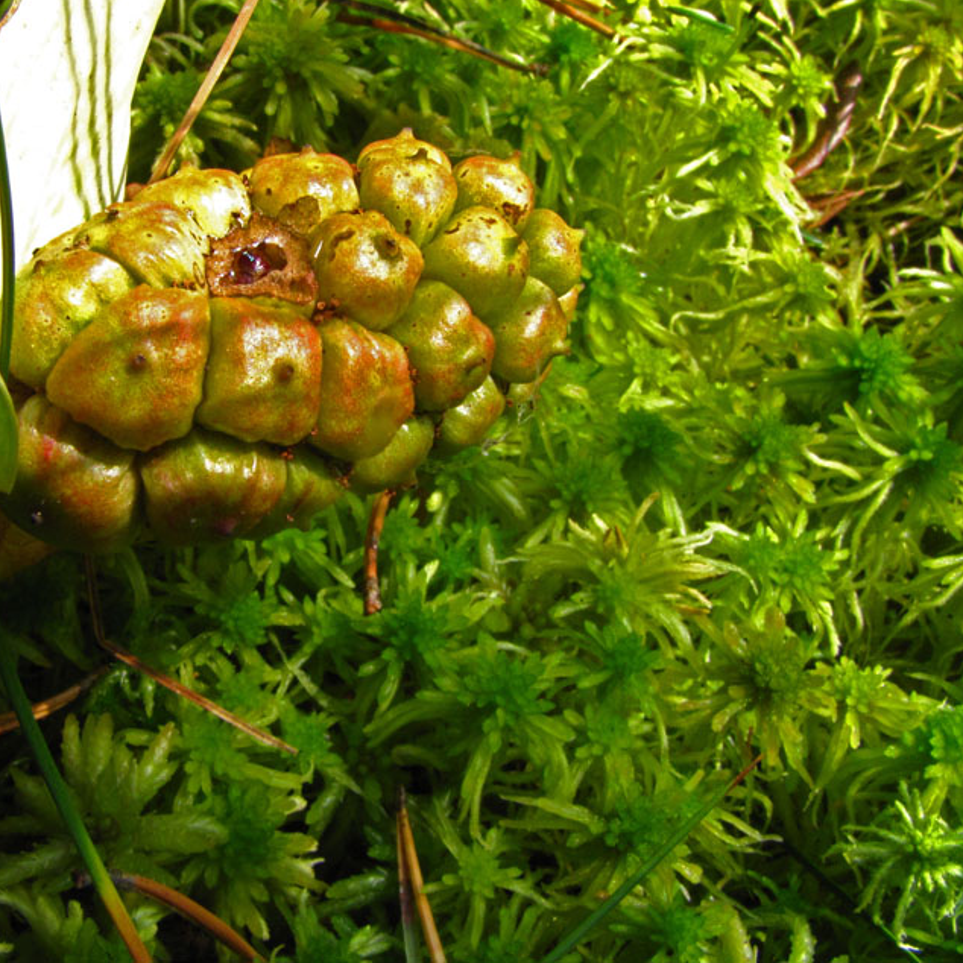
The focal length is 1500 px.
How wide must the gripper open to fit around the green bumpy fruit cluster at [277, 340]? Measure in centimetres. Around 2.7 centimetres, I'd say.
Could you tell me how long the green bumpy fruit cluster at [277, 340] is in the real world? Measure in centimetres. Around 4.6 centimetres long.
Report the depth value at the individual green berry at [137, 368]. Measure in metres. I'd estimate 0.108 metres.
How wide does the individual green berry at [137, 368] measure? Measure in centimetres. I'd say 1.0 centimetres.
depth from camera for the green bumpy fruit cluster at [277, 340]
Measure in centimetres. Its depth is about 11.1 centimetres.
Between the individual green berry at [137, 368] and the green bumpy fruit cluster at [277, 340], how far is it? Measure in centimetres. Close to 1.1 centimetres.
